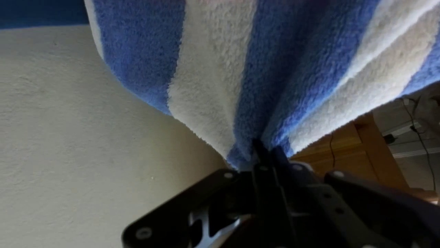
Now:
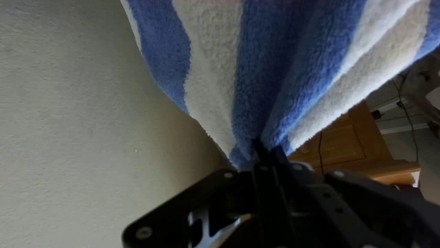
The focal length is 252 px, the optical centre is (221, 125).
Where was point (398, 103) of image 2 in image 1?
[411, 127]
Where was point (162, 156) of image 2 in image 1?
[176, 183]
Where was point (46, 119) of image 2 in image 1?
[72, 153]
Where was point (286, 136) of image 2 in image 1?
moved
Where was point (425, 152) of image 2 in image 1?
out of view
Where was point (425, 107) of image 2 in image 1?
[439, 132]
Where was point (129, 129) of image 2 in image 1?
[146, 158]
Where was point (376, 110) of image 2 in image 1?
[389, 134]
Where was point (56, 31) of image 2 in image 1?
[83, 70]
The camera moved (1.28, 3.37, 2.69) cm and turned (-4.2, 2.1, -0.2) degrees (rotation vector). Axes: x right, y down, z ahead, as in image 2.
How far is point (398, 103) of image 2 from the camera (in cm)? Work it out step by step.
In image 1: (411, 127)
Lens distortion: small
Corrected for the turn = (411, 127) rotated by (4.2, -2.1, 0.2) degrees = (397, 109)
Parallax in y = 109 − 103 = 6 px, too small to triangulate
Depth by eye ≈ 146.1 cm
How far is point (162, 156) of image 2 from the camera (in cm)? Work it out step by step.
In image 1: (176, 183)
Lens distortion: small
Corrected for the turn = (176, 183) rotated by (4.2, -2.1, 0.2) degrees = (167, 164)
Parallax in y = 164 − 156 = 8 px, too small to triangulate
Depth by eye ≈ 96.9 cm
